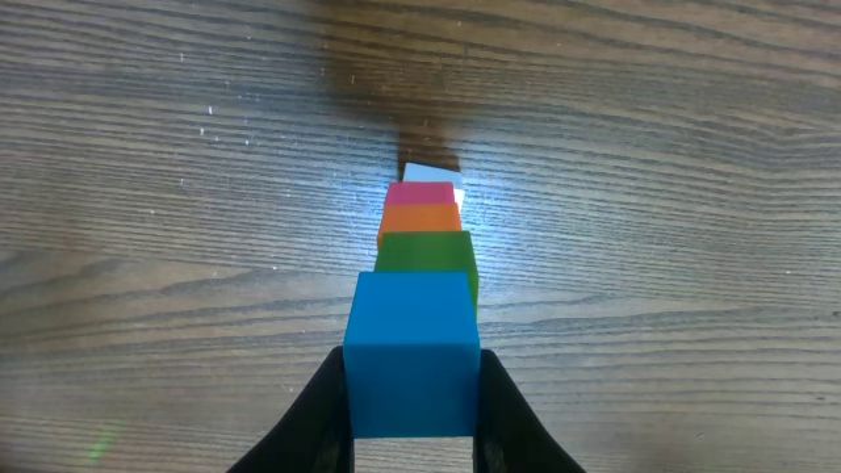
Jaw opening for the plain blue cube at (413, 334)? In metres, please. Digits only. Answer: 0.025
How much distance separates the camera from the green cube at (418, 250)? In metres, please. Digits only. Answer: 0.114
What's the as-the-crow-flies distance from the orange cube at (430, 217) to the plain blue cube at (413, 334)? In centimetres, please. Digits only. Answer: 5.9
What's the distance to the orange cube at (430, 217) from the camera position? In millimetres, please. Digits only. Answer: 135
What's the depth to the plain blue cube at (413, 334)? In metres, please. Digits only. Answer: 0.082
